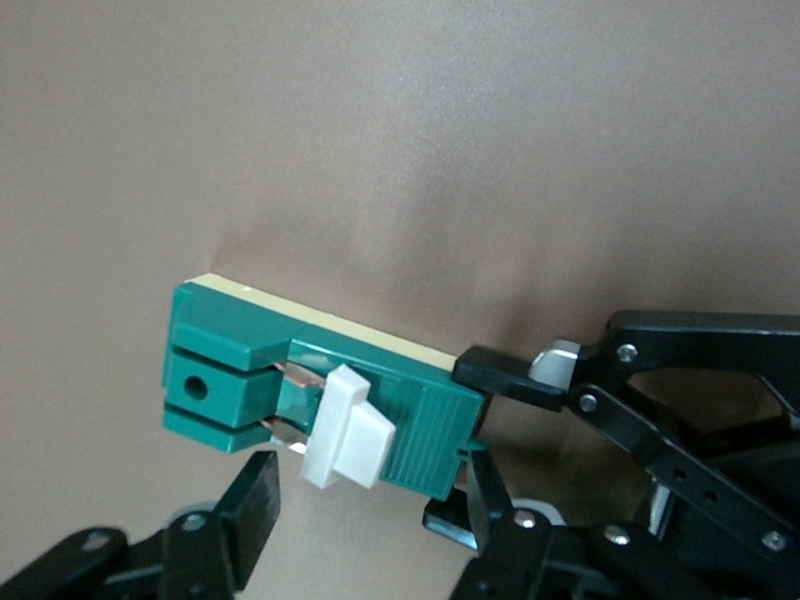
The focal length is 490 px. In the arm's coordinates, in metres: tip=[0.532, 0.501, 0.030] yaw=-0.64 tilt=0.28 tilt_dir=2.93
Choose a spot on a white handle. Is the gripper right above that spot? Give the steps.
White handle: pixel (348, 429)
Spot straight below the gripper: (375, 469)
Error right in the picture ≈ -0.005 m
Error up in the picture ≈ 0.023 m
Picture right, in the arm's axes = (cos(yaw), sin(yaw)) = (cos(-0.64), sin(-0.64)) = (0.802, -0.597)
Picture up, in the arm's axes = (-sin(yaw), cos(yaw)) = (0.597, 0.802)
Move = error right × picture right + error up × picture up = -0.005 × (0.802, -0.597) + 0.023 × (0.597, 0.802) = (0.010, 0.021) m
Goal = tip + move = (0.532, 0.501) + (0.010, 0.021) = (0.542, 0.522) m
Distance to move = √(0.010² + 0.021²) = 0.023 m
Lined up (within 0.02 m)? 0.023 ≥ 0.02, so no
